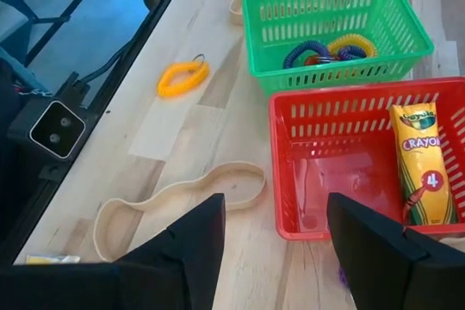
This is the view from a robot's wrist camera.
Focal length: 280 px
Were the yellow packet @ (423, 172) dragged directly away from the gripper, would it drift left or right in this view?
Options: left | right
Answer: right
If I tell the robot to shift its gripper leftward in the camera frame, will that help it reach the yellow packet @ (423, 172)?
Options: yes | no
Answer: no
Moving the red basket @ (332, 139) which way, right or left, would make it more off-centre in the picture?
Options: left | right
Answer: right
